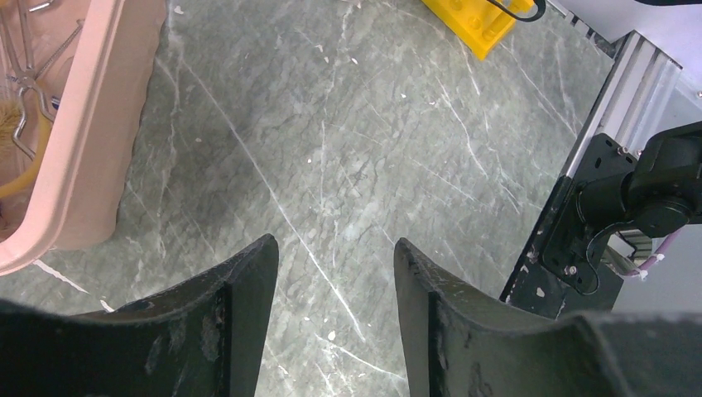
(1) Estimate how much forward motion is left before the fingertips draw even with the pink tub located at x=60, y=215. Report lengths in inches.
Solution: ~1.1in
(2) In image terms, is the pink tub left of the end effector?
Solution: yes
